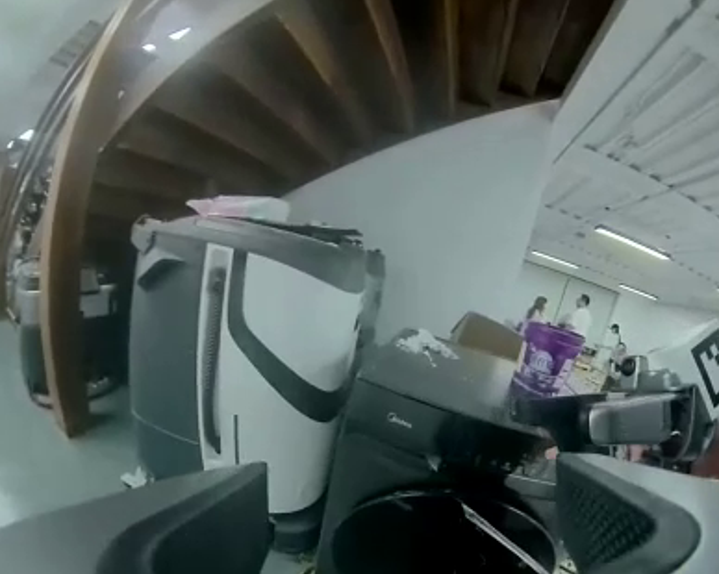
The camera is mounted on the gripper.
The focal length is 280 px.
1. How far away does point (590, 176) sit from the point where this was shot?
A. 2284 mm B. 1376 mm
A
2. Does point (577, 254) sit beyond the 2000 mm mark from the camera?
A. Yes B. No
A
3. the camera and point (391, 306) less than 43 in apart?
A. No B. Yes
A
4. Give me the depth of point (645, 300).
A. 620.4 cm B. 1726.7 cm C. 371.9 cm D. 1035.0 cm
C
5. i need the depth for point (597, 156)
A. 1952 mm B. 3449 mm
A
